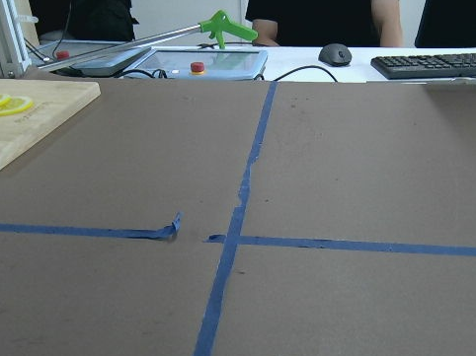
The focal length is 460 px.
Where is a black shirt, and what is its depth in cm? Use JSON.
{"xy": [317, 15], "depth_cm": 151.1}
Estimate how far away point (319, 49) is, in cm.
125.8
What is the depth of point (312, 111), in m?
0.561
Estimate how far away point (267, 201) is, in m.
0.383
